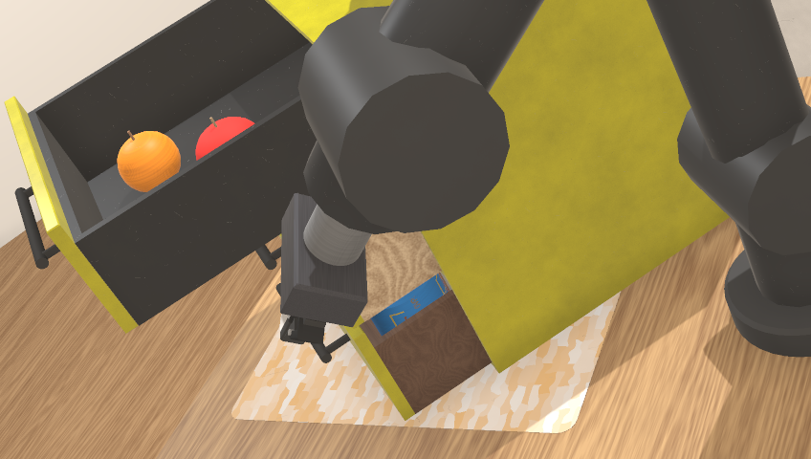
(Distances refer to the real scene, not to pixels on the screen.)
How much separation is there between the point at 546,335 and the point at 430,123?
1.637ft

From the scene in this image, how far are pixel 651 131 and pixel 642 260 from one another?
13.7 cm

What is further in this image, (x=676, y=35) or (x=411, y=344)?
(x=411, y=344)

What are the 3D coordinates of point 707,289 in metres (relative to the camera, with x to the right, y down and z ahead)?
(0.285, 0.056, 1.131)

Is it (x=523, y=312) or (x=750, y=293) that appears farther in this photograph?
(x=523, y=312)

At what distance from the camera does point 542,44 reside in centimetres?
102.1

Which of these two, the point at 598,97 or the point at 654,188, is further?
the point at 654,188

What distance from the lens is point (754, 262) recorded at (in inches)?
40.13

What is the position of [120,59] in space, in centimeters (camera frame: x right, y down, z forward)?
(-28.5, -16.9, 119.5)

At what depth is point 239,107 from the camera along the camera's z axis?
4.000 feet

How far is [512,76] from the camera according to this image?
40.24 inches

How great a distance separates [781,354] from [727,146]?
212 millimetres

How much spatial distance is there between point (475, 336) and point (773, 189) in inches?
13.44

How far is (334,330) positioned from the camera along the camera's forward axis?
4.332 ft

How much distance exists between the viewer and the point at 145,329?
10.340 ft

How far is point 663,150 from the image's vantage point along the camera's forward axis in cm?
112.2

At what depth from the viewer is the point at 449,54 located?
2.390ft

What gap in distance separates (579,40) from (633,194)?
17.5 centimetres

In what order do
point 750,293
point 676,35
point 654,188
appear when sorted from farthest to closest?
point 654,188 > point 750,293 > point 676,35

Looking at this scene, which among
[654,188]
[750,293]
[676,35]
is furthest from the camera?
[654,188]

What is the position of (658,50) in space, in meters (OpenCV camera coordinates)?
(0.226, -0.160, 1.070)

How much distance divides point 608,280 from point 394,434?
256mm

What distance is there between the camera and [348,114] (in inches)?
27.63
